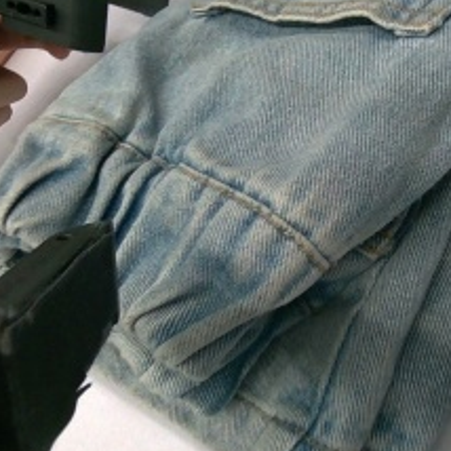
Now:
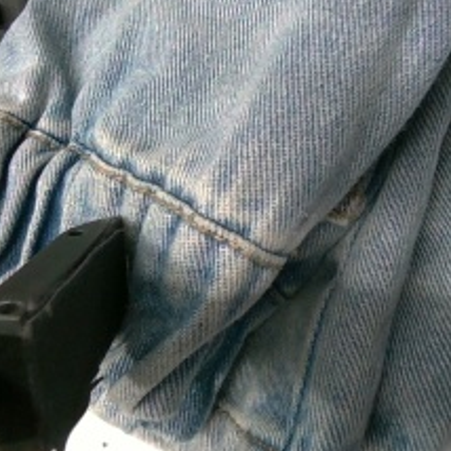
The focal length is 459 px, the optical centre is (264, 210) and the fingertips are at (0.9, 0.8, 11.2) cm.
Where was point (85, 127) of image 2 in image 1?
[174, 146]
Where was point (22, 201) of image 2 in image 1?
[109, 199]
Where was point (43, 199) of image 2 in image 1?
[129, 198]
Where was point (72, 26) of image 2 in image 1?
[166, 64]
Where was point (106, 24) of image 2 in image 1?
[200, 70]
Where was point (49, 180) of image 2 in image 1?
[136, 183]
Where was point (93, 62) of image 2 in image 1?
[186, 97]
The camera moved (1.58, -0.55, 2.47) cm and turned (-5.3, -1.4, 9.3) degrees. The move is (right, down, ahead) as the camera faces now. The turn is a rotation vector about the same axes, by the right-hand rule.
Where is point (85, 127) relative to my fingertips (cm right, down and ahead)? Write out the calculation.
In image 1: (174, 146)
Lens distortion: small
Corrected for the turn = (174, 146) rotated by (5.3, 1.4, -9.3) degrees = (172, 117)
Parallax in x = 172 - 85 = 87 px
Pixels from centre = 172 - 264 = -92 px
Depth = (focal length × move right - pixels from centre × move ahead) / parallax = (459 × 1.58 - (-92) × 2.47) / 87 = (725.22 - (-227.24)) / 87 = 952.46 / 87 = 10.9 cm
Right of the camera = (x - centre x) × depth / focal length = (85 - 264) × 10.9 / 459 = -4.3 cm
Down from the camera = (y - centre y) × depth / focal length = (127 - 210) × 10.9 / 459 = -2.0 cm
Offset = (right, down, depth) - fingertips = (-4.3, -2.0, 10.9) - (0.9, 0.8, 11.2) = (-5.2, -2.8, -0.3) cm
Between the fingers? no
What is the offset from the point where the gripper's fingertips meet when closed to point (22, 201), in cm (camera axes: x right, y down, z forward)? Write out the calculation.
In image 1: (109, 199)
Lens distortion: small
Corrected for the turn = (109, 199) rotated by (5.3, 1.4, -9.3) degrees = (118, 181)
Parallax in x = 118 - 22 = 96 px
Pixels from centre = 118 - 264 = -146 px
Depth = (focal length × move right - pixels from centre × move ahead) / parallax = (459 × 1.58 - (-146) × 2.47) / 96 = (725.22 - (-360.62)) / 96 = 1085.84 / 96 = 11.3 cm
Right of the camera = (x - centre x) × depth / focal length = (22 - 264) × 11.3 / 459 = -6.0 cm
Down from the camera = (y - centre y) × depth / focal length = (201 - 210) × 11.3 / 459 = -0.2 cm
Offset = (right, down, depth) - fingertips = (-6.0, -0.2, 11.3) - (0.9, 0.8, 11.2) = (-6.9, -1.0, 0.1) cm
Between the fingers? no
